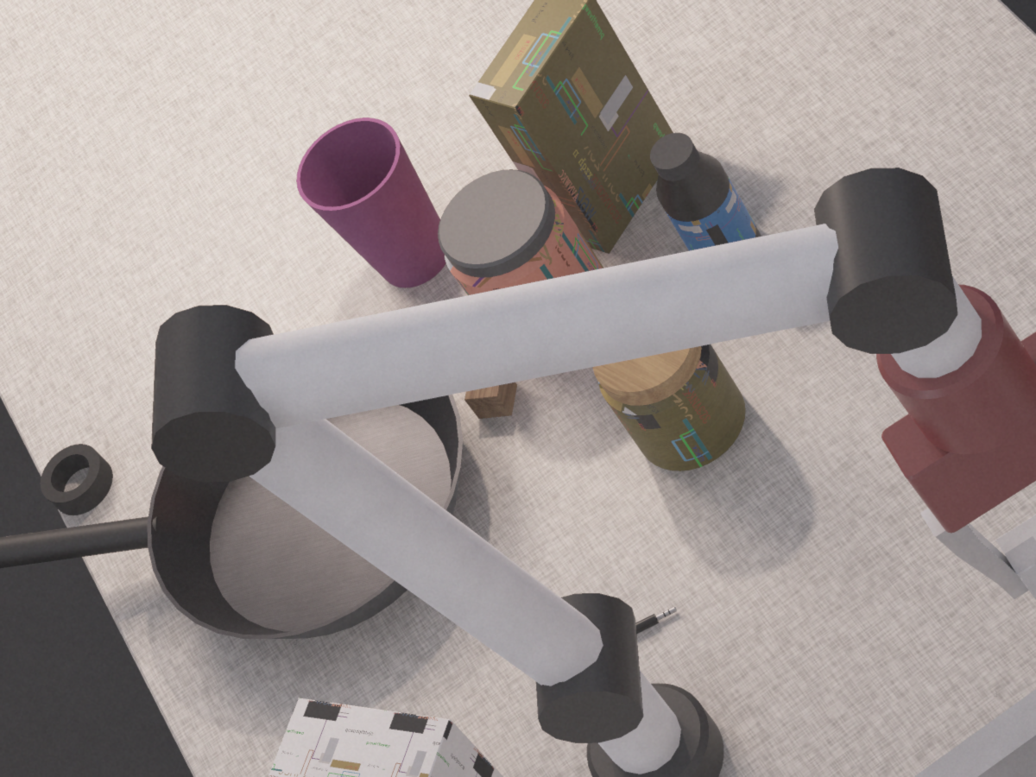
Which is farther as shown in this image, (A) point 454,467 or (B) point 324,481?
(A) point 454,467

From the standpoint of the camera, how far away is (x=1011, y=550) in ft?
4.96

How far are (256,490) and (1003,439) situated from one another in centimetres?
71.6

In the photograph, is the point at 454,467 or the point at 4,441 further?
the point at 4,441

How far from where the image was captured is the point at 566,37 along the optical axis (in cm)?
184.5

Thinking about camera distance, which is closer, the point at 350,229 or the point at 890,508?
the point at 890,508

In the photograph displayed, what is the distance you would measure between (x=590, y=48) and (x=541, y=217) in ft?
0.42

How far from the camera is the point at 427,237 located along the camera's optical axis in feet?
6.49

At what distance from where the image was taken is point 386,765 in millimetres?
1684

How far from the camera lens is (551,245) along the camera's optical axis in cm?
183.7

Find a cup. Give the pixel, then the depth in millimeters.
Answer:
(374, 199), 1917 millimeters

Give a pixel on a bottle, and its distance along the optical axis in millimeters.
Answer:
(698, 195), 1830 millimeters

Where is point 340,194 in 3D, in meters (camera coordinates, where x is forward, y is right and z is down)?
(1.991, -0.127, -0.139)

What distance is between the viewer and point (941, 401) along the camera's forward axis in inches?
53.35

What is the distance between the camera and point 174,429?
4.415 ft

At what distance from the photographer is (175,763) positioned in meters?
2.89

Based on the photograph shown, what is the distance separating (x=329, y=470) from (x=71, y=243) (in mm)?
828

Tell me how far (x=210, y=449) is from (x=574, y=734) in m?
0.35

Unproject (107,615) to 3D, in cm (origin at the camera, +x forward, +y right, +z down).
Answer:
(303.7, -45.0, 24.9)
